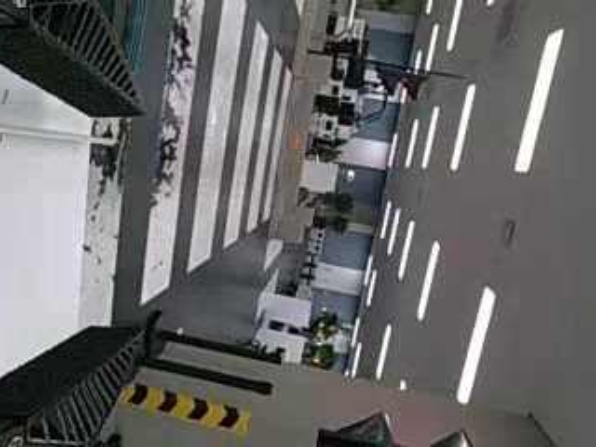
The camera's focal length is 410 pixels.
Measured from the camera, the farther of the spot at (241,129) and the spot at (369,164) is the spot at (369,164).
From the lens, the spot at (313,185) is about 29.0 ft away.
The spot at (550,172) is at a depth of 10.8 ft.
